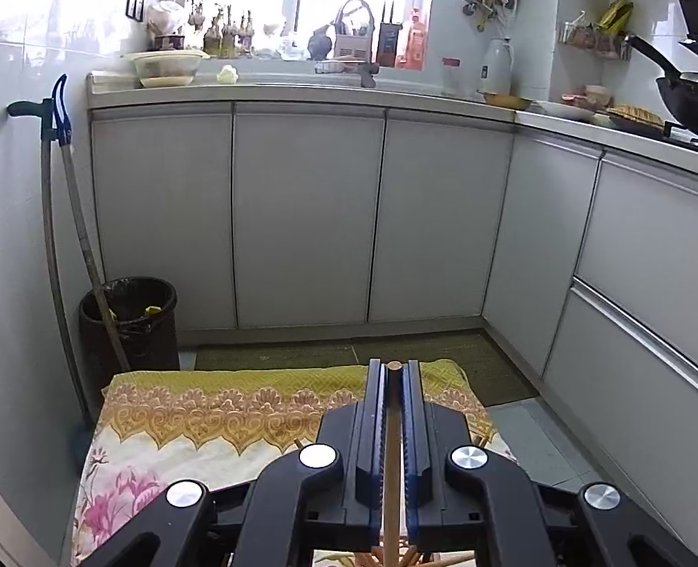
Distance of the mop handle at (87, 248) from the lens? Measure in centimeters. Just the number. 65.3
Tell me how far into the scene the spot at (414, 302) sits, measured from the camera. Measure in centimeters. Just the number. 134.6
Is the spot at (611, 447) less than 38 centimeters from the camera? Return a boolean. False
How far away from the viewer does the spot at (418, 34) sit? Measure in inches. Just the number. 58.5
